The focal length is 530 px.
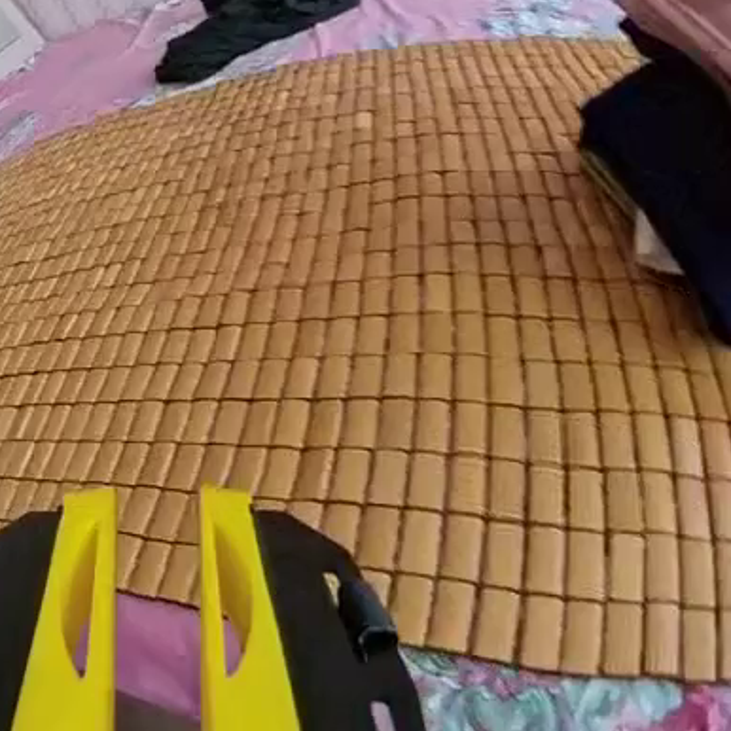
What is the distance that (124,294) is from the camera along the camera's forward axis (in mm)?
477

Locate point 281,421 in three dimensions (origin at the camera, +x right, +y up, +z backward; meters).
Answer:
(-0.055, -0.036, -0.351)

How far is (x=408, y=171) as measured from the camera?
20.45 inches

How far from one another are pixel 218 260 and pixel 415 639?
0.370 metres

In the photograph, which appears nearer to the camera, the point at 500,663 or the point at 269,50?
the point at 500,663

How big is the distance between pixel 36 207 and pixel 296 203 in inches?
16.48

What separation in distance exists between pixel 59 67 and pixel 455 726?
168.9 cm

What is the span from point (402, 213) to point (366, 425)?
0.726ft

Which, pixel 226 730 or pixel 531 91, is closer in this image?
pixel 226 730

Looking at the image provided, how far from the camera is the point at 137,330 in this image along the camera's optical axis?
0.435 meters

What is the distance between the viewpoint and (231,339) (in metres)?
0.409

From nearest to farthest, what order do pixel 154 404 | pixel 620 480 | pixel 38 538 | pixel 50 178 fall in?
pixel 38 538 < pixel 620 480 < pixel 154 404 < pixel 50 178

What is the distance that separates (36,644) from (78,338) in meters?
0.448

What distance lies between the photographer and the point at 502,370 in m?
0.355

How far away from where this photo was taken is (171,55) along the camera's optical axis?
0.845m

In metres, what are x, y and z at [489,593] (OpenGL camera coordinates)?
(0.071, -0.112, -0.266)

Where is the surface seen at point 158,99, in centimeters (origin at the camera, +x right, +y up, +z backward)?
(-30.7, 46.5, -81.7)

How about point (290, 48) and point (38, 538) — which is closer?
point (38, 538)

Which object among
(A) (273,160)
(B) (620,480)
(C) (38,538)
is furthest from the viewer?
(A) (273,160)

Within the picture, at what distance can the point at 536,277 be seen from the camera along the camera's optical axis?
0.407m

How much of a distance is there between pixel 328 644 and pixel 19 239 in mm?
723

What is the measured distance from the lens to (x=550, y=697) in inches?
9.33

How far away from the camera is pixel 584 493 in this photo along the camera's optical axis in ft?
0.975
